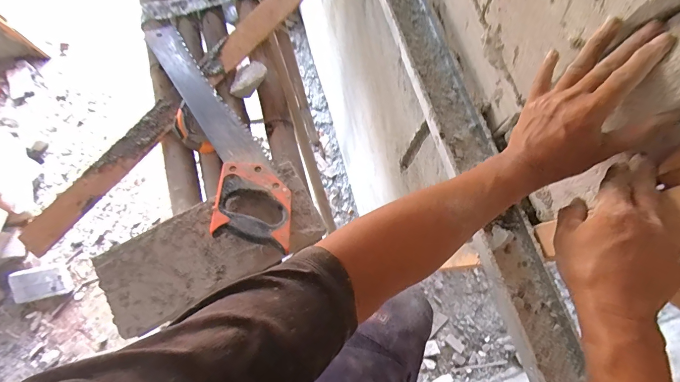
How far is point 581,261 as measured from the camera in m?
0.264

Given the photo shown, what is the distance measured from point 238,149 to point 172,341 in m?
0.388

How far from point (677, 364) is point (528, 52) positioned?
2.003 metres

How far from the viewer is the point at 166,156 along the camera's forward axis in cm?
62.0

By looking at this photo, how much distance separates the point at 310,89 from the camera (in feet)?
8.047

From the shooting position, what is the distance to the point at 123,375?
16.8cm

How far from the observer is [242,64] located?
661 millimetres

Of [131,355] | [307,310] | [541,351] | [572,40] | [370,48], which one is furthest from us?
[370,48]

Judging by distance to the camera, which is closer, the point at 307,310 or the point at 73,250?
the point at 307,310

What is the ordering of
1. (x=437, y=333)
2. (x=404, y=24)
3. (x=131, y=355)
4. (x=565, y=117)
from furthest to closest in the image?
(x=437, y=333) > (x=404, y=24) > (x=565, y=117) > (x=131, y=355)

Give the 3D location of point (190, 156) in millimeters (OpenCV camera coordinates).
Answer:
(-297, -69, 651)

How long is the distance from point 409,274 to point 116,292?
446 millimetres

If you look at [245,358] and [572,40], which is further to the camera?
[572,40]

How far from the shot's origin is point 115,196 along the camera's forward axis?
2254mm

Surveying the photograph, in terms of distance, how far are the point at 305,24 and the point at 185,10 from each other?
1.990m

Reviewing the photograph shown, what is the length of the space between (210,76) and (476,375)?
2.269 meters

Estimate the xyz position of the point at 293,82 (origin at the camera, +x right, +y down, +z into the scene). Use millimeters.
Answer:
(-231, -538, 1626)

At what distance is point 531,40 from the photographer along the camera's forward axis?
393mm

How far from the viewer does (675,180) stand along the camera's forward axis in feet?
0.897

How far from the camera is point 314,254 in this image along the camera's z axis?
26.0 cm

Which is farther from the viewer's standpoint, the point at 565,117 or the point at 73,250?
the point at 73,250

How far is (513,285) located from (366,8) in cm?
81.4

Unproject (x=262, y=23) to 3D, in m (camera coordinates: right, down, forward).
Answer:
(-0.159, -0.344, 0.676)
